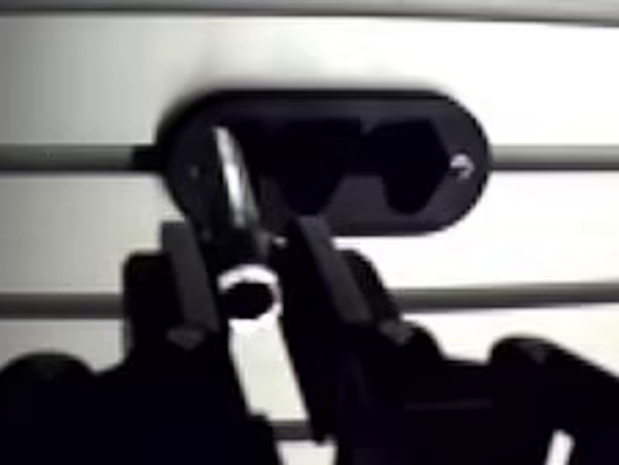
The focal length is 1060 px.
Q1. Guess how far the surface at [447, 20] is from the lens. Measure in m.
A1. Roughly 0.327 m.

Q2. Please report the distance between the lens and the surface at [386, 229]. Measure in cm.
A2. It's about 32.1 cm away.

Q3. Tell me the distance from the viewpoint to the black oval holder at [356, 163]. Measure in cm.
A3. About 30.1 cm from the camera.

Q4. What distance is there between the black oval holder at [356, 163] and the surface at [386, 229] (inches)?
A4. Estimated: 1.1 in.

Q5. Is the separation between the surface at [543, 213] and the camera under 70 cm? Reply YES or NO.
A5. YES.

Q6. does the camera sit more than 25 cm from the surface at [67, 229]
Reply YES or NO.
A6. YES.

